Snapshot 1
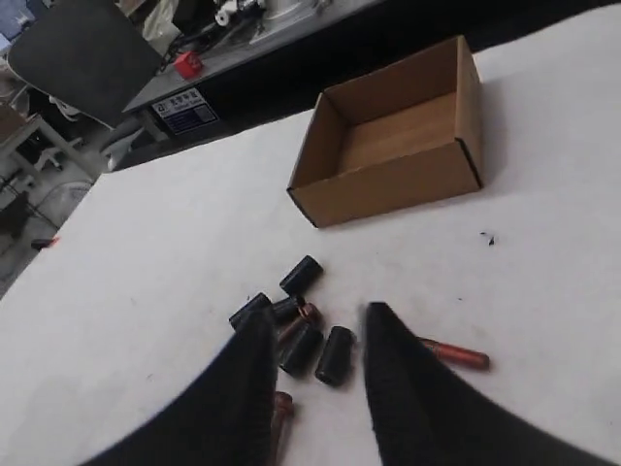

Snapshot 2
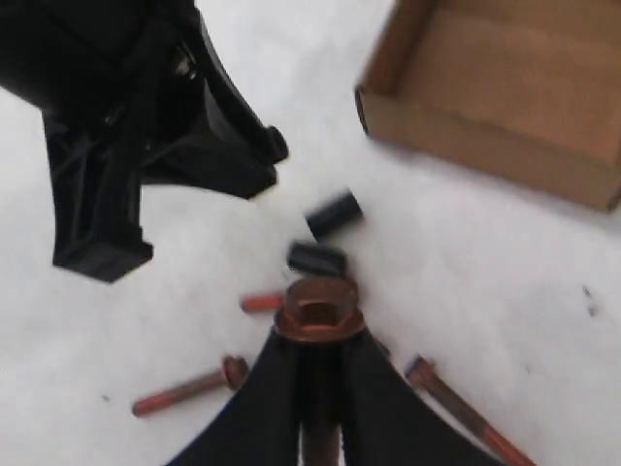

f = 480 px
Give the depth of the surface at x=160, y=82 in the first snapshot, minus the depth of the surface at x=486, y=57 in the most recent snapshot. 59.6 cm.
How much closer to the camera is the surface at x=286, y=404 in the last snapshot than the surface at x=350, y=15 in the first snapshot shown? 51.0 cm.
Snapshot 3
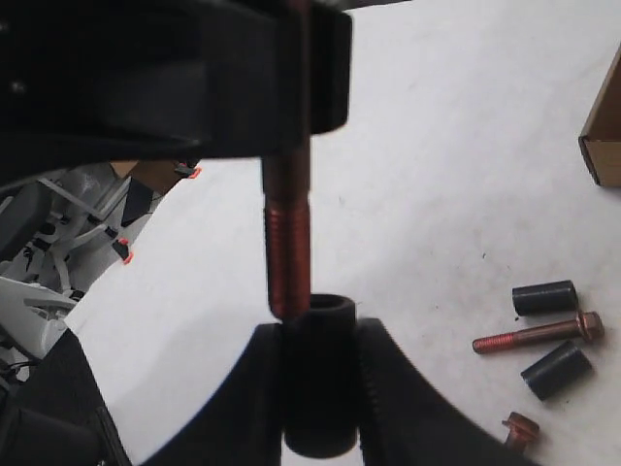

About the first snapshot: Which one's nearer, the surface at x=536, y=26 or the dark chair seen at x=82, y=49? The surface at x=536, y=26.
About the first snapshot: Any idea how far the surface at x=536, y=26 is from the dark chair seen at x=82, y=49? 144.0 cm.
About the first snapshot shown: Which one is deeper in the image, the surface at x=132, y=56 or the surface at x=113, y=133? The surface at x=132, y=56.
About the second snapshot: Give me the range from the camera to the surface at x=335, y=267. 26.8 cm.
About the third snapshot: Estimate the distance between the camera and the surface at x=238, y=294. 45.6 cm.
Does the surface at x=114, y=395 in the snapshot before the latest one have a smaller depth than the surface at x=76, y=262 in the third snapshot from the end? Yes.
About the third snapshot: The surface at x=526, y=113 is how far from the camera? 36.4 cm.
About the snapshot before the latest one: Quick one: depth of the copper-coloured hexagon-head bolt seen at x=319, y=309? 9.8 cm.
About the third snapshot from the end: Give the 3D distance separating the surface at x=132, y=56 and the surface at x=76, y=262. 116.5 cm.
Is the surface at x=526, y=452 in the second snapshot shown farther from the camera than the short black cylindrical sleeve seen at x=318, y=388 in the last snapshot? Yes.
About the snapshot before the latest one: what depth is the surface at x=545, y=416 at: 23.7 cm.
